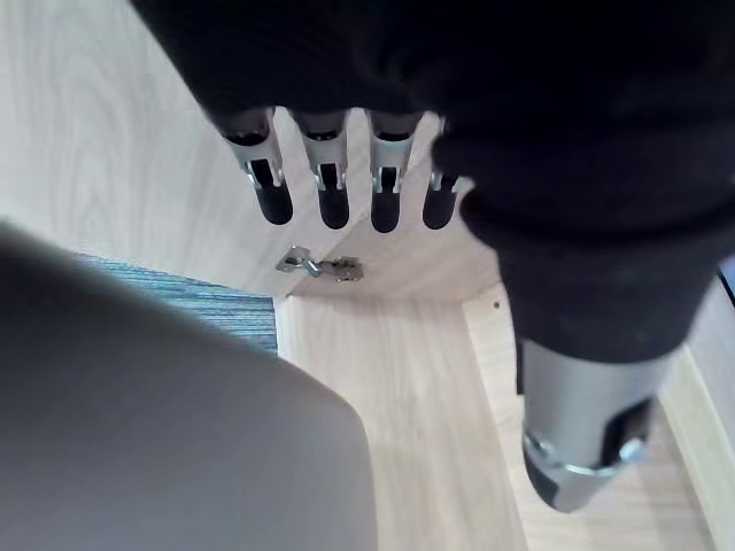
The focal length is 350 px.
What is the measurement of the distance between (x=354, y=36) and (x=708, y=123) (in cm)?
4.6

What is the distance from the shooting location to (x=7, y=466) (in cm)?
7.5

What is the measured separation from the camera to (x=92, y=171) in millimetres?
274

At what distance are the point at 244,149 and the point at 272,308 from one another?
17.23 inches

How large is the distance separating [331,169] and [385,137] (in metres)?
0.030

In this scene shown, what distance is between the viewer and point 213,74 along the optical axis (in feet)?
0.213

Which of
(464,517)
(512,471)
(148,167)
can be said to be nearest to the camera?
(148,167)

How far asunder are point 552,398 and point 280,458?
11.2cm

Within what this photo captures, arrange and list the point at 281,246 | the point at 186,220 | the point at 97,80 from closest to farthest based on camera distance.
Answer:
the point at 97,80
the point at 186,220
the point at 281,246

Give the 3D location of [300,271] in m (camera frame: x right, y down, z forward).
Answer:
(-0.096, -0.017, 0.426)

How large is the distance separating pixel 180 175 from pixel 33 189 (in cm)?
13.4

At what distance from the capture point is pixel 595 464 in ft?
0.214

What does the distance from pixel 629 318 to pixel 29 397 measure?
0.403 feet

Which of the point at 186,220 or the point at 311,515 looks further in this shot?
the point at 186,220

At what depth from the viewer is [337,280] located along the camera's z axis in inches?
17.10

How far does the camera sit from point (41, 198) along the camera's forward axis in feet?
0.987

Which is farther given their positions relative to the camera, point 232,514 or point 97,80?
point 97,80

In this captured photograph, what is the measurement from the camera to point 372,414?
492 millimetres

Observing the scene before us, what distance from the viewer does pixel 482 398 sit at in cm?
62.5

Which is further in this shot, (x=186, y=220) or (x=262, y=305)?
(x=262, y=305)

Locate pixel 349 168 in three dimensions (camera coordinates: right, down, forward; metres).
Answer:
(-0.023, -0.092, 0.274)

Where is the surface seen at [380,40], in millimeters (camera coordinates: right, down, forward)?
(0, -35, 50)

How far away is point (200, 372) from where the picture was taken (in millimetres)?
118
